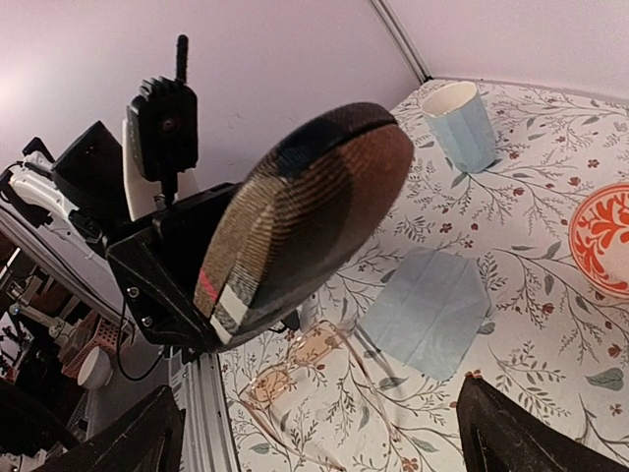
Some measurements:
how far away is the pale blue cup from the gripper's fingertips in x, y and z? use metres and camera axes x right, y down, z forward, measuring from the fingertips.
[0.164, -0.196, 0.263]
